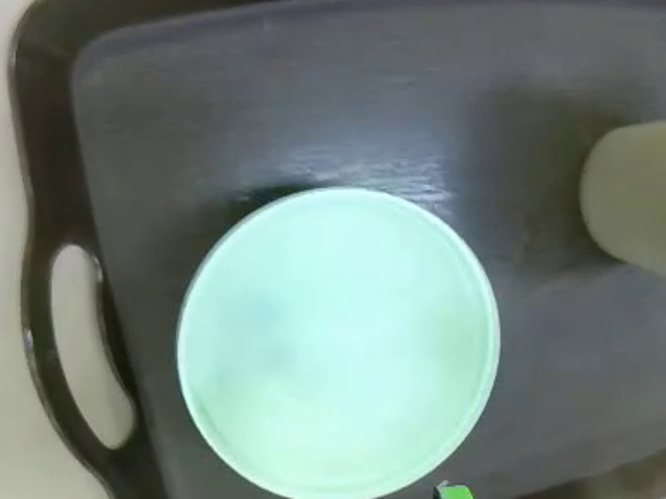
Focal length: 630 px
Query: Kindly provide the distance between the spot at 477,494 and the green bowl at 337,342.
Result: Approximately 11.3 cm
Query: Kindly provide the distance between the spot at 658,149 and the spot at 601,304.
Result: Approximately 9.3 cm
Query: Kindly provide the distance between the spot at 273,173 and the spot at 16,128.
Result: Approximately 10.3 cm
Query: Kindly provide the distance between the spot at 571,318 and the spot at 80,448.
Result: Approximately 23.0 cm
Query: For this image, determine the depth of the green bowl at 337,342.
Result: Approximately 25.9 cm
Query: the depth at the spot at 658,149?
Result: Approximately 22.7 cm
